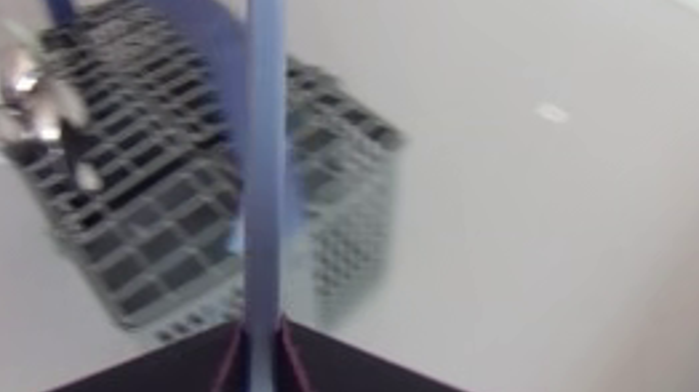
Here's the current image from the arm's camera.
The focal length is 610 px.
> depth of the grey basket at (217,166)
25.7 cm.
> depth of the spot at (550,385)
31.6 cm.
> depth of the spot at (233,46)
17.4 cm.
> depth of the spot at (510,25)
53.0 cm.
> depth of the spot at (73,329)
33.7 cm.
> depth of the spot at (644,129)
44.3 cm.
